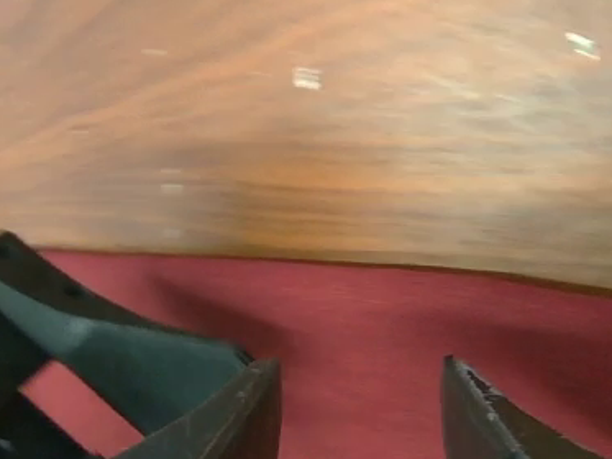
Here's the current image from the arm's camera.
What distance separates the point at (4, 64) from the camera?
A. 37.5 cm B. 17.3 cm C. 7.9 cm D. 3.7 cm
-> A
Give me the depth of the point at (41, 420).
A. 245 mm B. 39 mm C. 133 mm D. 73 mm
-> A
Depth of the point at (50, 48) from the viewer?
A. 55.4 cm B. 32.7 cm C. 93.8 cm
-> B
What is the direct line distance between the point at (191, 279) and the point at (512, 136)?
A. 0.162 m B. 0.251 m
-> A
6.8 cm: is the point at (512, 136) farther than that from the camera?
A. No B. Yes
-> B
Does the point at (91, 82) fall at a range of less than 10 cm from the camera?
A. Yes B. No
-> B
